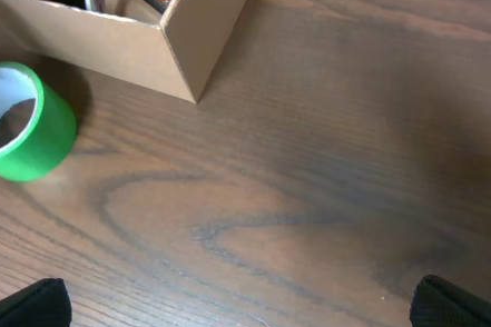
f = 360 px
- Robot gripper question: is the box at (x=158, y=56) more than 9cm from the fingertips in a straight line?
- yep
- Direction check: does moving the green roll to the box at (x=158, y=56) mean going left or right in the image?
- right
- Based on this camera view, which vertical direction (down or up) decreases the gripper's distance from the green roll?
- up
